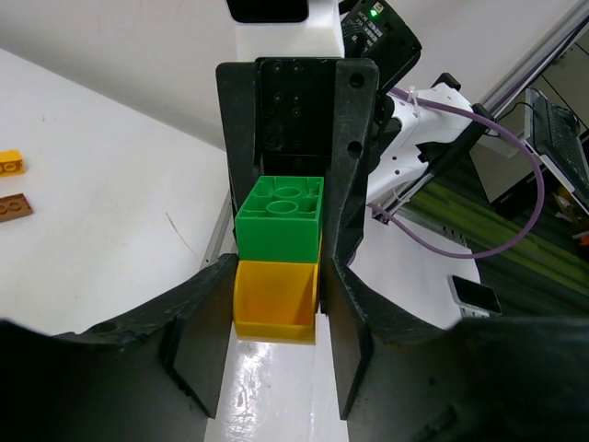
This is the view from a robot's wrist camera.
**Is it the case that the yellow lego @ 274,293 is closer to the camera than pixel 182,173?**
yes

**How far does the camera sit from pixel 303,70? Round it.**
Looks like 19 centimetres.

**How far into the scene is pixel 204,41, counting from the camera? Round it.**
Looks like 65 centimetres.

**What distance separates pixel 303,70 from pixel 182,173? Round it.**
They're about 53 centimetres apart.

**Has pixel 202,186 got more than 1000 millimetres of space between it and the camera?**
no

